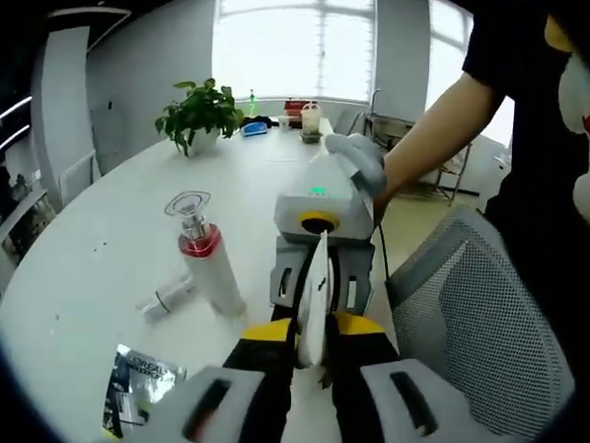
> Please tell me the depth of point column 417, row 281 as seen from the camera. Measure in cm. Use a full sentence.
The camera sees point column 417, row 281 at a depth of 25.3 centimetres.
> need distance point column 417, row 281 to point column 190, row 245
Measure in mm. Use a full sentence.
As the crow flies, point column 417, row 281 to point column 190, row 245 is 291 millimetres.
